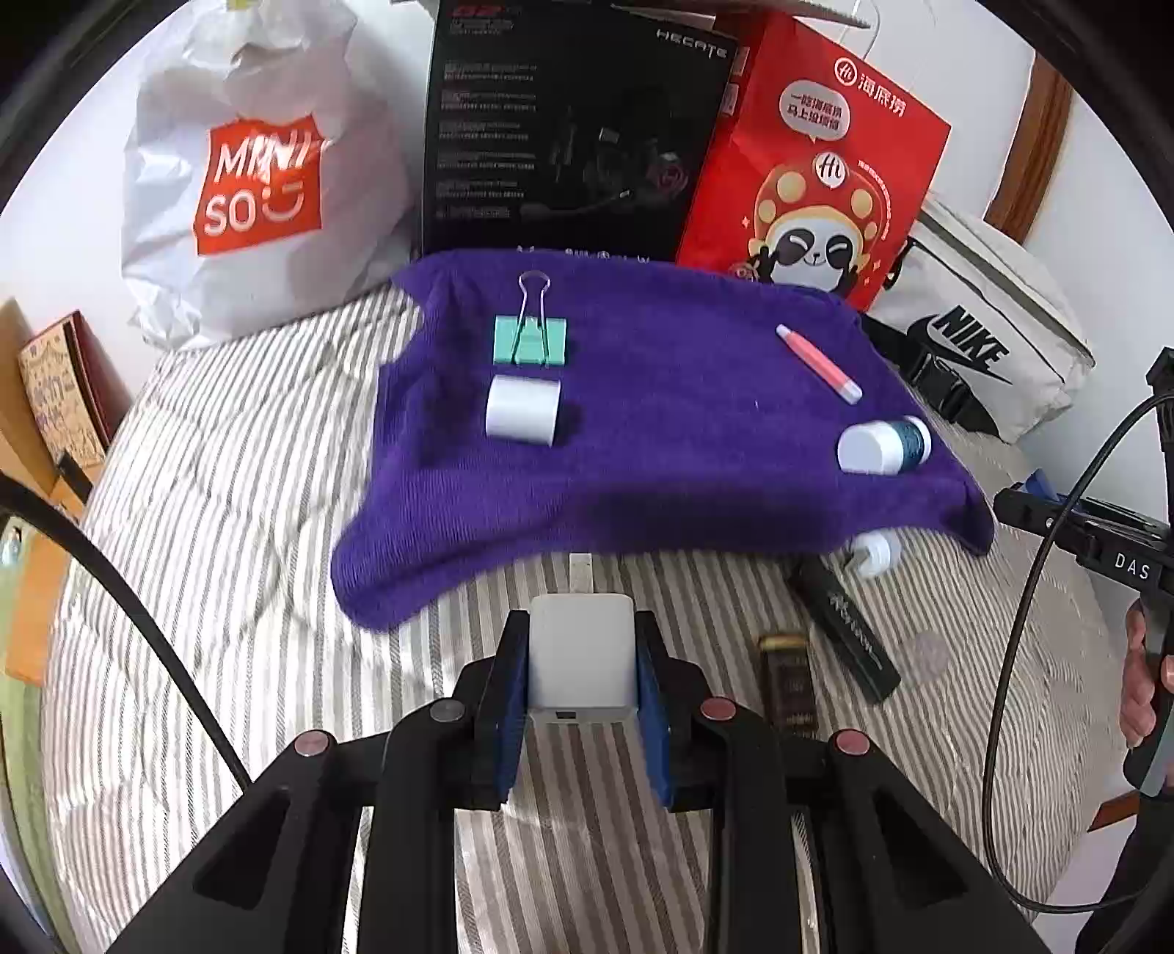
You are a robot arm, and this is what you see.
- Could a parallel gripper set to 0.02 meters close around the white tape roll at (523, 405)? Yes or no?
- No.
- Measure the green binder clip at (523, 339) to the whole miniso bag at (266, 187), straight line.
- 0.184 meters.
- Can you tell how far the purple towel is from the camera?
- 0.236 meters.
